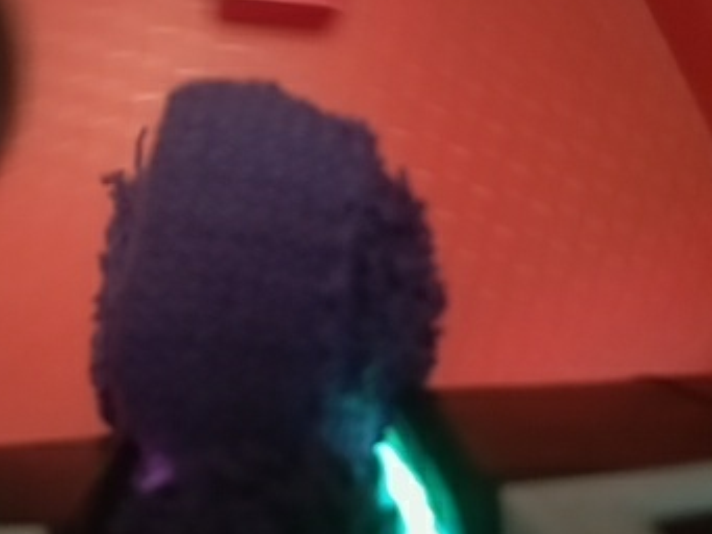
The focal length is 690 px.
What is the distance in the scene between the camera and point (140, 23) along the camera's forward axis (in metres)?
0.159

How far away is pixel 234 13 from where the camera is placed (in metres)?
0.159

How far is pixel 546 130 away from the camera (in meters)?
0.185

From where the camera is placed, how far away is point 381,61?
0.569ft

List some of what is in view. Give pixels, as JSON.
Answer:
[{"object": "rag", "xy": [268, 276]}]

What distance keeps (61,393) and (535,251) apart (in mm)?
125

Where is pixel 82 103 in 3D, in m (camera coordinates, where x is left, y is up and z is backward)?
(0.065, 0.039, -0.157)

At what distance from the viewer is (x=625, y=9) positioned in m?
0.188

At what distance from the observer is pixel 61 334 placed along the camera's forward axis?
0.159 metres

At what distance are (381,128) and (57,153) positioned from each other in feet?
0.262

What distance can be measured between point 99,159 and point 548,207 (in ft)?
0.378

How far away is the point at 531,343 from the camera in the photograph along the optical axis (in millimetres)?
187

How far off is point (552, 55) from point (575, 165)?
0.030 m

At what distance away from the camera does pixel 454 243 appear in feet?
0.592

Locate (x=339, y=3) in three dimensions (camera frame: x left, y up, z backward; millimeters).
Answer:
(3, 61, -157)
